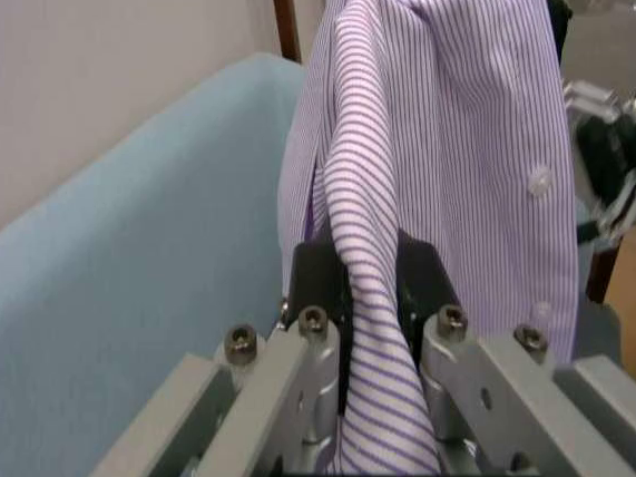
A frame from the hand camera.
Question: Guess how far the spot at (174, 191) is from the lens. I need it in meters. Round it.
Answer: around 0.56 meters

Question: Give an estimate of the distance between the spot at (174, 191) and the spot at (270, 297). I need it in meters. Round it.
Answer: around 0.29 meters

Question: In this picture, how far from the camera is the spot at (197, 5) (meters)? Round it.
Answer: around 0.68 meters

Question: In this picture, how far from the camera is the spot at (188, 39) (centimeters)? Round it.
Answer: around 67 centimeters

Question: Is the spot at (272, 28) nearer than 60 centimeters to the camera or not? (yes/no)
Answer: no

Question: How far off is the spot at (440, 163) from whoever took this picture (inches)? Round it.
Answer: around 7 inches

